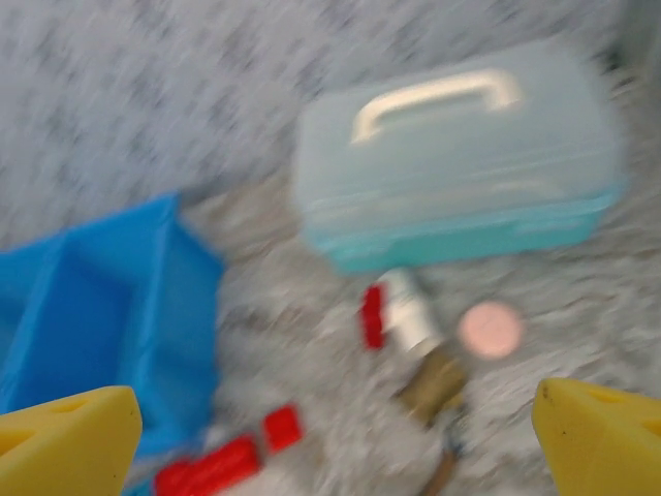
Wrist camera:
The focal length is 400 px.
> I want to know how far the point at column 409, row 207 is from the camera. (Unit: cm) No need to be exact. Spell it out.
thirty-three centimetres
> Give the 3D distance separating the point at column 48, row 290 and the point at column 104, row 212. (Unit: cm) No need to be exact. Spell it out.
twenty centimetres
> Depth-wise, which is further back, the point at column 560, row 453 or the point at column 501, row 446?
the point at column 501, row 446
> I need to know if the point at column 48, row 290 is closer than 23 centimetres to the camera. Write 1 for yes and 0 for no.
0
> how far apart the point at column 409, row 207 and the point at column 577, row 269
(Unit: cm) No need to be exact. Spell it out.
seventeen centimetres
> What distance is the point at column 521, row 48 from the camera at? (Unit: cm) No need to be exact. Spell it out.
thirty-five centimetres
